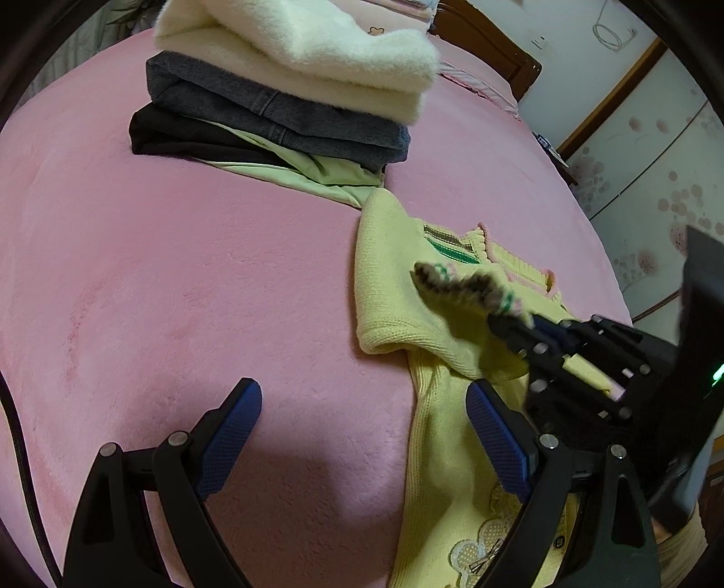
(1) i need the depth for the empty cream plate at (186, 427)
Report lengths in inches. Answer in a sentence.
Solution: I'd need a view that shows the empty cream plate, and this one doesn't.
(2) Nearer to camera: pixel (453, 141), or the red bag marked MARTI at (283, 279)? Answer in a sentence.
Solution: This image doesn't seem to have a red bag marked MARTI in it.
